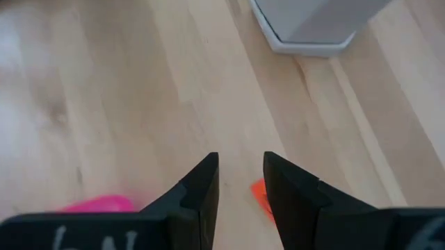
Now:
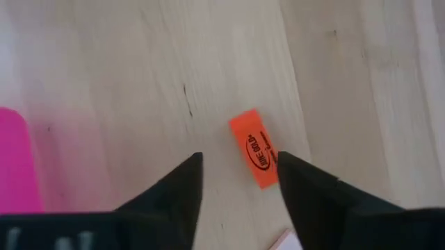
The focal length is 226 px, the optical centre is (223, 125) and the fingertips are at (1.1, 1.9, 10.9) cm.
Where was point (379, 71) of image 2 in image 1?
[337, 143]
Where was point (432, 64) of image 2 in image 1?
[369, 136]
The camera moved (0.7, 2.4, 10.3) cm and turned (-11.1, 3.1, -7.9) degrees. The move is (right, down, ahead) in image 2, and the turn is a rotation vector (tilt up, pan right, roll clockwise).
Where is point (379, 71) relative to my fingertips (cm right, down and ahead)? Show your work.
Match in image 1: (337, 143)
Lens distortion: small
With the camera's turn undone = (337, 143) rotated by (11.1, -3.1, 7.9) degrees = (321, 114)
Shift in x = 321 - 379 = -58 px
Pixels from centre = 321 - 223 = 98 px
Depth = (focal length * move right - pixels from centre * move ahead) / shift = (226 * 0.7 - 98 * 10.3) / (-58) = (158.2 - 1009.4) / (-58) = -851.2 / (-58) = 14.7 cm
Right of the camera ~ 10.3 cm
Down from the camera ~ -3.6 cm
From the fingertips = (right, down, depth) - fingertips = (10.3, -3.6, 14.7) - (1.1, 1.9, 10.9) = (9.2, -5.5, 3.8) cm
Between the fingers? no
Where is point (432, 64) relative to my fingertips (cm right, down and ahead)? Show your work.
Match in image 1: (369, 136)
Lens distortion: small
With the camera's turn undone = (369, 136) rotated by (11.1, -3.1, 7.9) degrees = (353, 111)
Shift in x = 353 - 432 = -79 px
Pixels from centre = 353 - 223 = 130 px
Depth = (focal length * move right - pixels from centre * move ahead) / shift = (226 * 0.7 - 130 * 10.3) / (-79) = (158.2 - 1339) / (-79) = -1180.8 / (-79) = 14.9 cm
Right of the camera ~ 14.0 cm
Down from the camera ~ -4.1 cm
From the fingertips = (right, down, depth) - fingertips = (14.0, -4.1, 14.9) - (1.1, 1.9, 10.9) = (12.9, -6.0, 4.0) cm
Between the fingers? no
